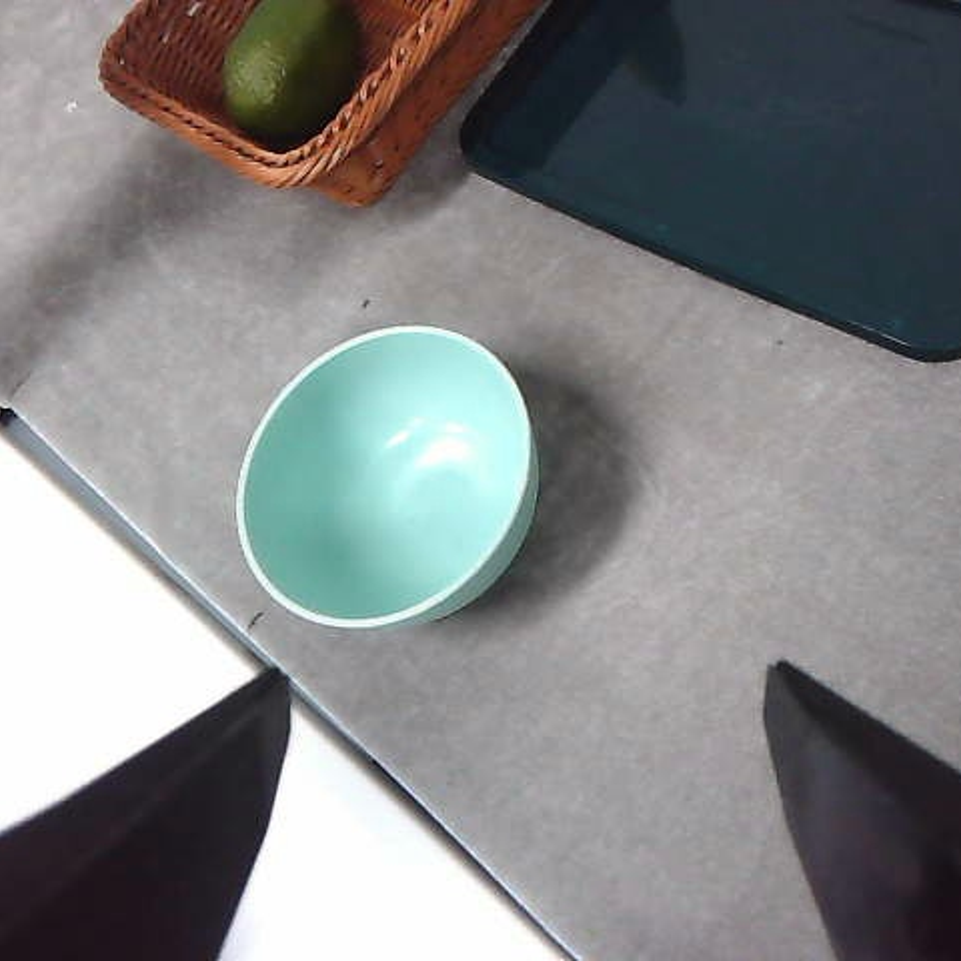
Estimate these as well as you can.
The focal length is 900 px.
(1) How far are the pincers' tips from the avocado @ (289, 63)?
(A) 214 mm
(B) 405 mm
(C) 113 mm
Solution: (B) 405 mm
(2) How far is the teal bowl @ (389, 475) in front of your fingers, counting only the gripper's forward direction?
(A) 84 mm
(B) 48 mm
(C) 260 mm
(D) 147 mm
Solution: (C) 260 mm
(3) How much lateral travel brings the tool tip in line with the teal bowl @ (389, 475)?
(A) 60 mm to the right
(B) 60 mm to the left
Solution: (B) 60 mm to the left
